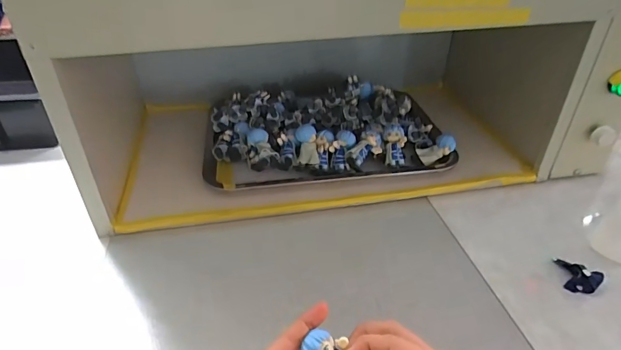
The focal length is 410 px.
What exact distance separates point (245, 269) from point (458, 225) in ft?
0.85

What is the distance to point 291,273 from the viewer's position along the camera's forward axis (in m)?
0.44

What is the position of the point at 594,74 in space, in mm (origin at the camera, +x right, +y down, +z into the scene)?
(337, -120, 491)

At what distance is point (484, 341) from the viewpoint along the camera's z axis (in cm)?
37.9

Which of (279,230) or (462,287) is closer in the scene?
(462,287)

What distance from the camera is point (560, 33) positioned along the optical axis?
1.644 feet

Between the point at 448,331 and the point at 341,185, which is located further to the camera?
the point at 341,185

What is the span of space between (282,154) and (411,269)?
23.0 centimetres

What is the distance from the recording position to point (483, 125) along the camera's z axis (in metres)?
0.65

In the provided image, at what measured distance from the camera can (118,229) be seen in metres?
0.48

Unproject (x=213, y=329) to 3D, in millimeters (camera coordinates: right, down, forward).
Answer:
(-92, 147, 394)

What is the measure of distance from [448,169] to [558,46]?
0.20m

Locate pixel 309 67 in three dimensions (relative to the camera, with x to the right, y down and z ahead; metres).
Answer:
(-0.001, -0.187, 0.723)

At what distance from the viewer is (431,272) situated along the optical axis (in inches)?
17.25

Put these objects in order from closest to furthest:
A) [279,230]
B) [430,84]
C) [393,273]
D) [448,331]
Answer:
[448,331] < [393,273] < [279,230] < [430,84]

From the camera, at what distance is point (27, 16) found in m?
0.35

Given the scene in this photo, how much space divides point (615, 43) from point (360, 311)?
419 millimetres

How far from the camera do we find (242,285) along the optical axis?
0.43m

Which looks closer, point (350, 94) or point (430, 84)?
point (350, 94)

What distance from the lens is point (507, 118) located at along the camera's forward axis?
0.60 meters

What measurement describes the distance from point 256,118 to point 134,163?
18.0 cm

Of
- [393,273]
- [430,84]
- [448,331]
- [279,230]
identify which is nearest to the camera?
[448,331]

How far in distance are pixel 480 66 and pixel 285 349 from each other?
1.722ft
